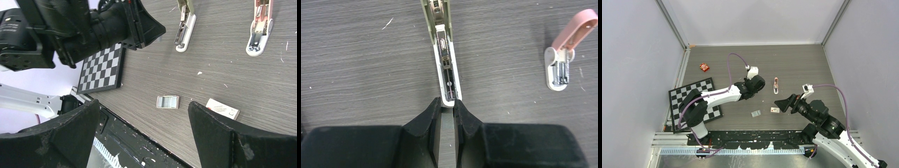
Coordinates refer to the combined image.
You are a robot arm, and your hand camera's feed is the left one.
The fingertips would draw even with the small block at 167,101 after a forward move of 12.6 centimetres.
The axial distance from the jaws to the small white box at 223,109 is 6.3 centimetres.
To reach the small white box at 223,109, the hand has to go right.
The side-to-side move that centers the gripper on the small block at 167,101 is 5.5 centimetres to the right.
